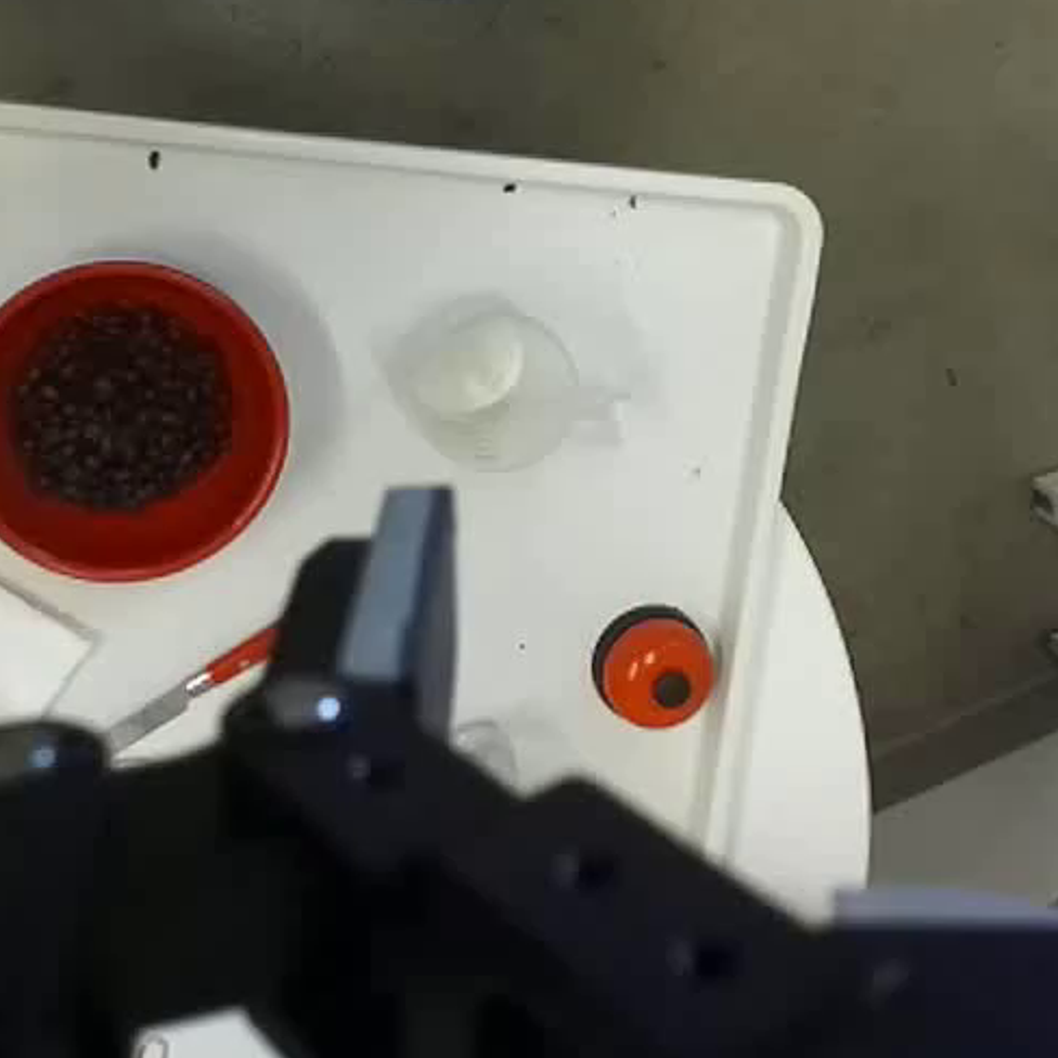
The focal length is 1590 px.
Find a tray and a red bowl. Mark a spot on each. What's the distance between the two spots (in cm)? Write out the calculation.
Tray: pixel (168, 133), depth ~ 81.4 cm
Red bowl: pixel (122, 545), depth ~ 83.2 cm
Gap in the image plane ~ 21.5 cm
Depth gap = 83.2 - 81.4 = 1.8 cm
Distance = sqrt(gap in the image plane**2 + depth gap**2) = sqrt(21.5**2 + 1.8**2) = 21.6 cm
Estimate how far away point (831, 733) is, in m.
0.981
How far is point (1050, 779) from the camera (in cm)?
158.3
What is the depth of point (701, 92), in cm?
161.7
